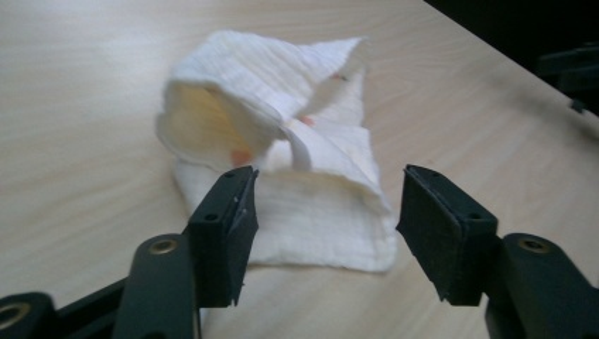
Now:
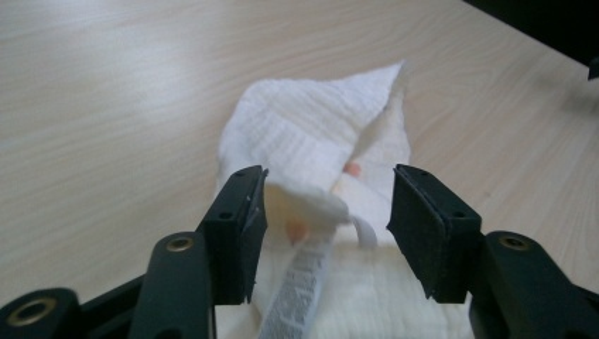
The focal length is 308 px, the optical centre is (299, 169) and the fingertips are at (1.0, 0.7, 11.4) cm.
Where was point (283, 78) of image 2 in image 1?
[248, 32]
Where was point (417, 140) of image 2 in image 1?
[373, 111]
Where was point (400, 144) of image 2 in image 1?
[355, 109]
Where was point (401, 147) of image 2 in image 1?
[356, 112]
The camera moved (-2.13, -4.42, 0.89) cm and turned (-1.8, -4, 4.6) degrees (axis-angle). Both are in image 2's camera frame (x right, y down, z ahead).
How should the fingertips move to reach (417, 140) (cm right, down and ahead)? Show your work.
Same point in image 1: (373, 111)
Lens distortion: small
With the camera's turn undone = (373, 111) rotated by (1.8, 4, -4.6) degrees = (391, 93)
Shift in y = 93 - 140 = -47 px
Pixels from centre = 93 - 169 = -76 px
Depth = (focal length × move down - pixels from centre × move ahead) / shift = (308 × (-4.42) - (-76) × 0.89) / (-47) = (-1361.36 - (-67.64)) / (-47) = -1293.72 / (-47) = 27.5 cm
Right of the camera = (x - centre x) × depth / focal length = (417 - 299) × 27.5 / 308 = 10.5 cm
Down from the camera = (y - centre y) × depth / focal length = (140 - 169) × 27.5 / 308 = -2.6 cm
From the fingertips = (right, down, depth) - fingertips = (10.5, -2.6, 27.5) - (1.0, 0.7, 11.4) = (9.5, -3.3, 16.1) cm
Between the fingers? no
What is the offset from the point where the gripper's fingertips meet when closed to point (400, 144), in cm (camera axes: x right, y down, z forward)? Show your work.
Same point in image 1: (355, 109)
Lens distortion: small
With the camera's turn undone = (355, 109) rotated by (1.8, 4, -4.6) degrees = (372, 93)
Shift in y = 93 - 144 = -51 px
Pixels from centre = 93 - 169 = -76 px
Depth = (focal length × move down - pixels from centre × move ahead) / shift = (308 × (-4.42) - (-76) × 0.89) / (-51) = (-1361.36 - (-67.64)) / (-51) = -1293.72 / (-51) = 25.4 cm
Right of the camera = (x - centre x) × depth / focal length = (400 - 299) × 25.4 / 308 = 8.3 cm
Down from the camera = (y - centre y) × depth / focal length = (144 - 169) × 25.4 / 308 = -2.1 cm
From the fingertips = (right, down, depth) - fingertips = (8.3, -2.1, 25.4) - (1.0, 0.7, 11.4) = (7.3, -2.8, 14.0) cm
Between the fingers? no
